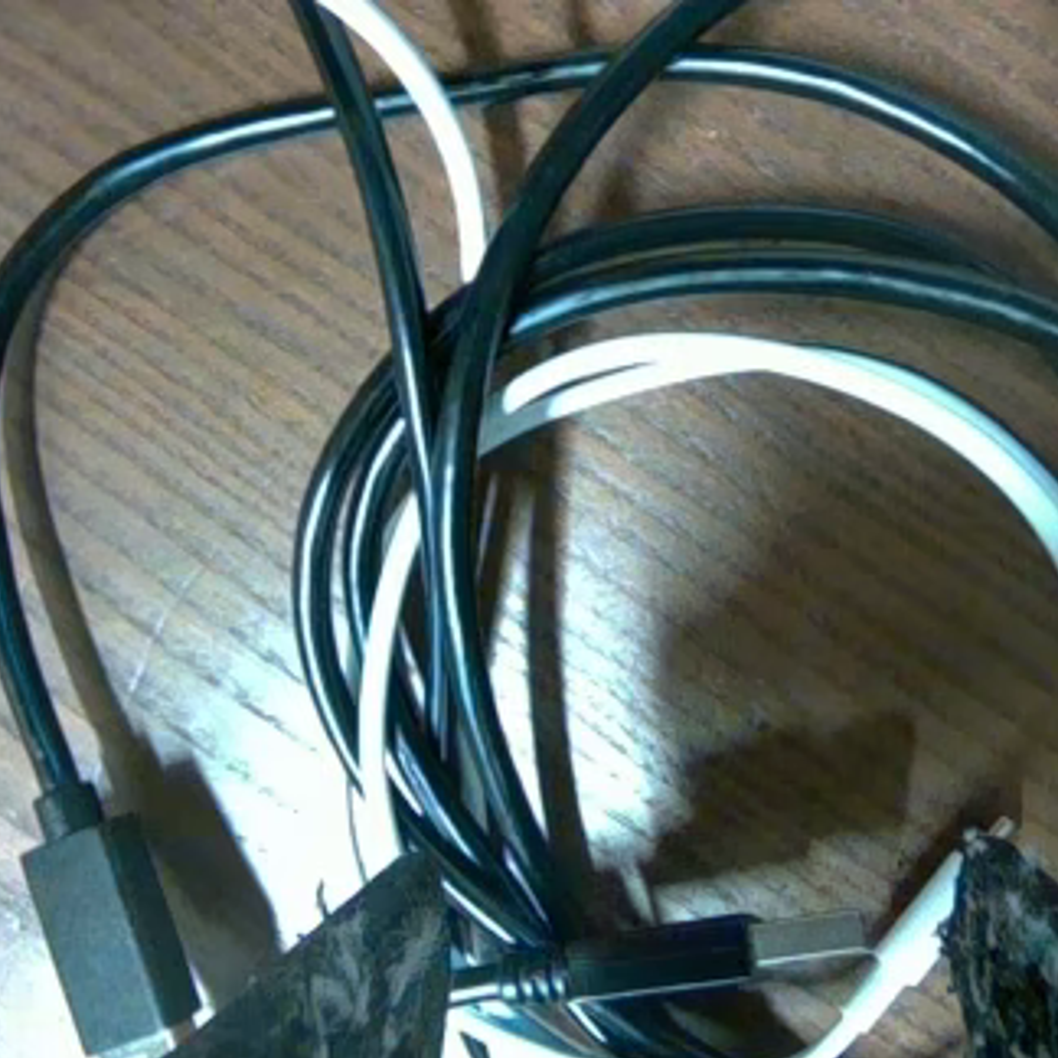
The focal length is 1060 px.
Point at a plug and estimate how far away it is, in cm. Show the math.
Pixel: (109, 929)
Edge pixels: (51, 948), (165, 908)
Size in the image = sqrt((165 - 51)**2 + (948 - 908)**2) = 121 px
Physical size ~ 1.4 cm
Depth = focal length * physical size / size in the image = 1060 * 1.4 / 121 = 12.3 cm
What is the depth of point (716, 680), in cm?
13.8
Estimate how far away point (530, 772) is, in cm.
14.1
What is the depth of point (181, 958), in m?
0.136
